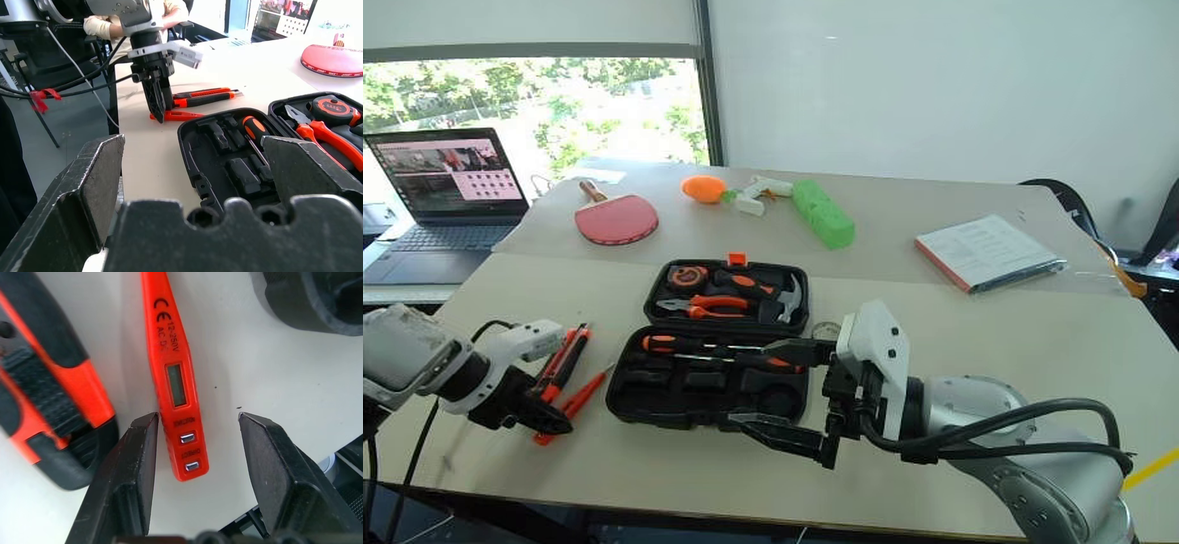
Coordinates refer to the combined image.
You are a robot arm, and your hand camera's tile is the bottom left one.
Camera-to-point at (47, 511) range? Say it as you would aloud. four inches
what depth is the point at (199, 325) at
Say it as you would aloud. four inches
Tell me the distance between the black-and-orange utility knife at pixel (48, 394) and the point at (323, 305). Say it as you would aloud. four inches
